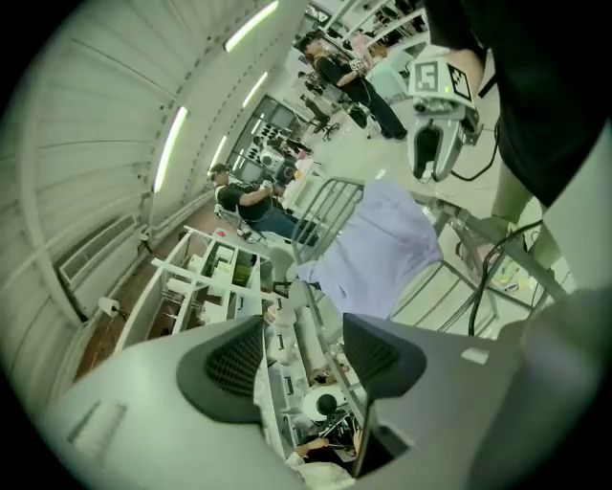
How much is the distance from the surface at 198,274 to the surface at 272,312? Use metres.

1.020 metres.

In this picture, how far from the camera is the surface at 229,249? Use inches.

92.4 inches.

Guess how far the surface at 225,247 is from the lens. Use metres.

2.397 metres.

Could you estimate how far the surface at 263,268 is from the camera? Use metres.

2.887 metres.

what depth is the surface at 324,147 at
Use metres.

3.559 metres.

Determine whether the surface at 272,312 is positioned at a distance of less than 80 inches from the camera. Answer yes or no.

Yes.

